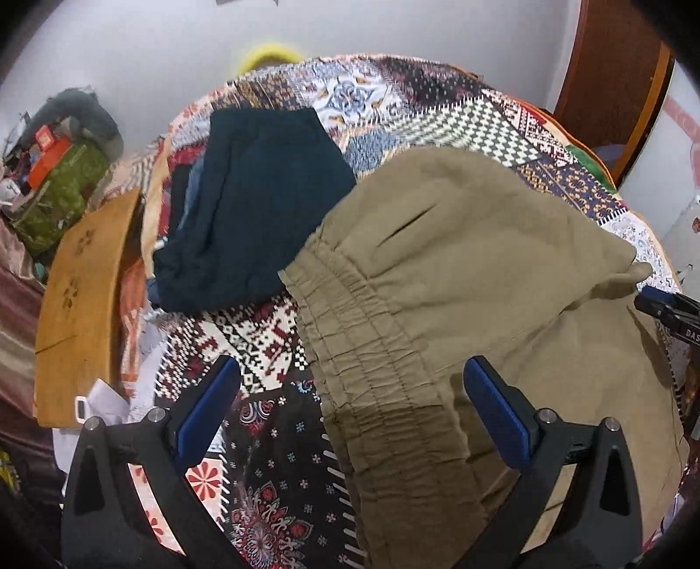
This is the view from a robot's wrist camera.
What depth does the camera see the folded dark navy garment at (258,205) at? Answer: 29.0 centimeters
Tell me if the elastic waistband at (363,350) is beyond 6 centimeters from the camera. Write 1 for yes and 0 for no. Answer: 1
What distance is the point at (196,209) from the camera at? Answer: 27.9 centimeters
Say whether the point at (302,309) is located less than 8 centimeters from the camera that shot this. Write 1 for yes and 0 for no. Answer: 0
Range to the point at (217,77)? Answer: 88.9 centimeters
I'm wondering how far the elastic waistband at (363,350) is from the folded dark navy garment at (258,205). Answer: 22.2 centimeters
